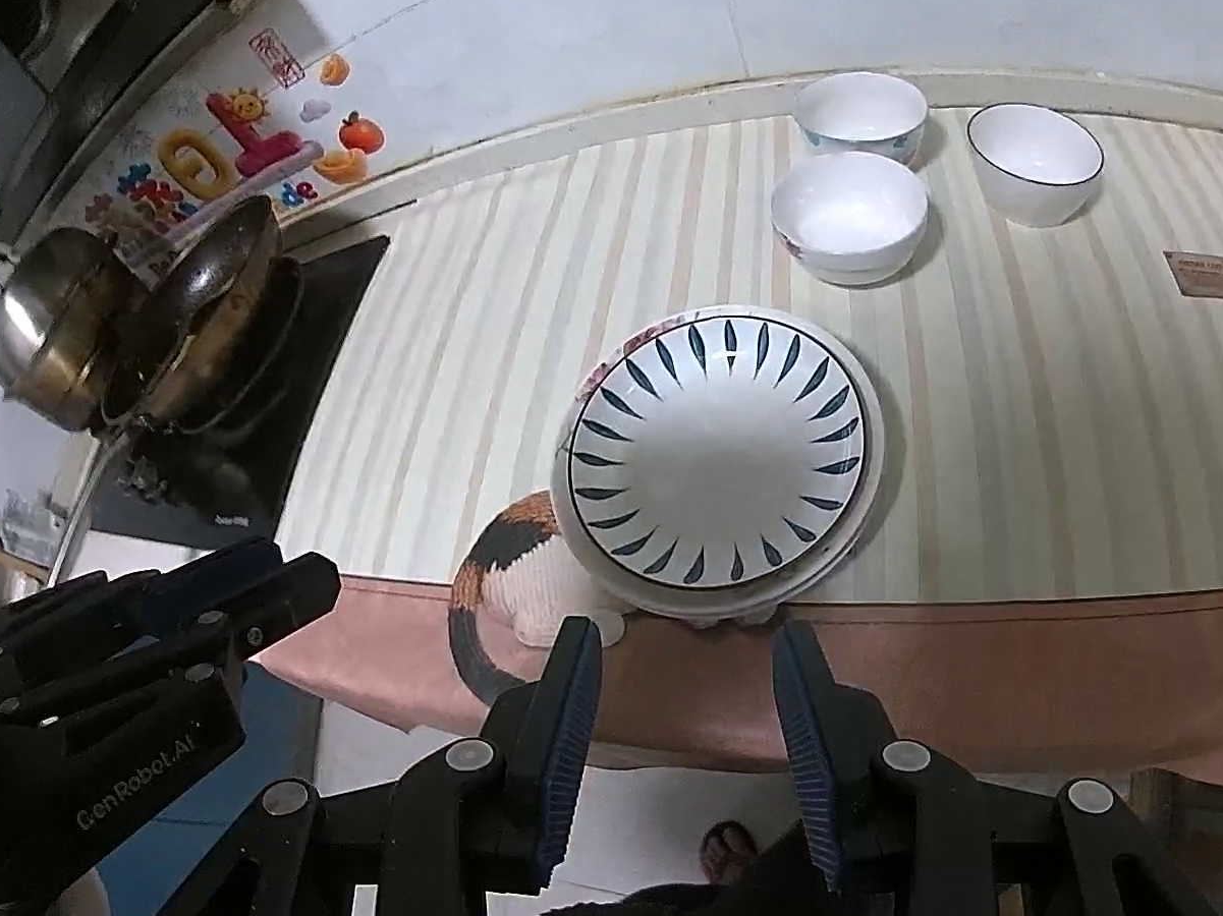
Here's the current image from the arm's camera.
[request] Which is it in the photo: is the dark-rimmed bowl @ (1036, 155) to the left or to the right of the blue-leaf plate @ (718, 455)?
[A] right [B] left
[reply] A
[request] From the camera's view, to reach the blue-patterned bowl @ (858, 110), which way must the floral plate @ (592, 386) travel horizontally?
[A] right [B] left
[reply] A
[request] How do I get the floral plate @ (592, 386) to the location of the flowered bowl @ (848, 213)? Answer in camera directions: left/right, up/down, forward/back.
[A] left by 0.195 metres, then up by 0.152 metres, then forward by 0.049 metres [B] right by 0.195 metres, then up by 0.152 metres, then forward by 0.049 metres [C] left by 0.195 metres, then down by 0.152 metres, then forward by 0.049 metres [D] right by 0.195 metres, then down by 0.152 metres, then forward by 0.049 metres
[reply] B
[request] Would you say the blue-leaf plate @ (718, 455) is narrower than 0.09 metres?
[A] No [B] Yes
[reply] A
